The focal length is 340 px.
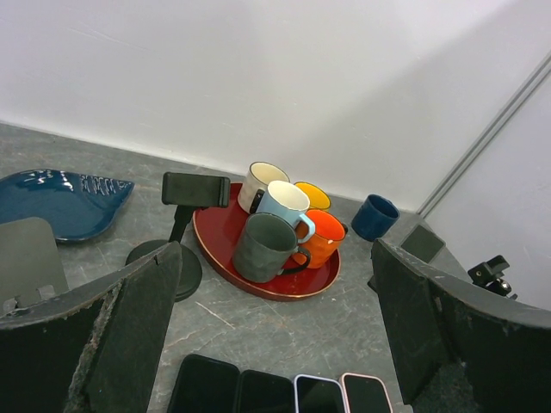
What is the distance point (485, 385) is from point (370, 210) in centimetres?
74.2

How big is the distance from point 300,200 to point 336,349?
0.836ft

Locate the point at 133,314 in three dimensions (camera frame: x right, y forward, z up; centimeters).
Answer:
(-4.5, 10.1, -3.2)

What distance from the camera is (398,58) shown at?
2.510ft

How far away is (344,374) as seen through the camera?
0.490m

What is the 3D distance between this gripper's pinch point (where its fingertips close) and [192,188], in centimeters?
25.3

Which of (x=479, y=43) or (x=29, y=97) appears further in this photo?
(x=479, y=43)

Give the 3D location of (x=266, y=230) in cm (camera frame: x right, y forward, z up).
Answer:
(-2.4, 58.3, -3.8)

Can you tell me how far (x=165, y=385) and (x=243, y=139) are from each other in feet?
1.811

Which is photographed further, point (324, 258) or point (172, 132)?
point (172, 132)

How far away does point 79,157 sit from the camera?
62.7 centimetres

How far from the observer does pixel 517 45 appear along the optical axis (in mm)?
820

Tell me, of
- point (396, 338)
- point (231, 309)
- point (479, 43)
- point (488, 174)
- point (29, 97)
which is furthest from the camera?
point (488, 174)

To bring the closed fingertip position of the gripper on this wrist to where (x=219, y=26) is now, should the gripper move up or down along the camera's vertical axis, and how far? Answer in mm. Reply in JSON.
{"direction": "up", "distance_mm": 362}

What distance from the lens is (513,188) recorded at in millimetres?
890

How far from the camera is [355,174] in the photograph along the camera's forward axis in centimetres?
95.5

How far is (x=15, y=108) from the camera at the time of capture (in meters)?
0.633

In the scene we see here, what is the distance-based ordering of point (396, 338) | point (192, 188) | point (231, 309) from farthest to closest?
point (231, 309) → point (192, 188) → point (396, 338)

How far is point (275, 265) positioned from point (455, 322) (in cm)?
46.8

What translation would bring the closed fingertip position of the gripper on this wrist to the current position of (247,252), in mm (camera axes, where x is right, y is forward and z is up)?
(-50, 385, -52)

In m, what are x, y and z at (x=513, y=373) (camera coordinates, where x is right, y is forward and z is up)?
(0.043, 0.061, -0.030)

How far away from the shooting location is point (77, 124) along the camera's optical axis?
680mm

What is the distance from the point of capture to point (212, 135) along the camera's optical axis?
77.1 centimetres

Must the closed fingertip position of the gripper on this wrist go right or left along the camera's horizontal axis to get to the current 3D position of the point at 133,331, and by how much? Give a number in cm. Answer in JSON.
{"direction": "left", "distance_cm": 4.3}

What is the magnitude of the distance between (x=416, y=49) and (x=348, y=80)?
169 millimetres

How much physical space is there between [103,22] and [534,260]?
106.4 centimetres

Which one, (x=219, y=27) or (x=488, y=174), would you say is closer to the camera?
(x=219, y=27)
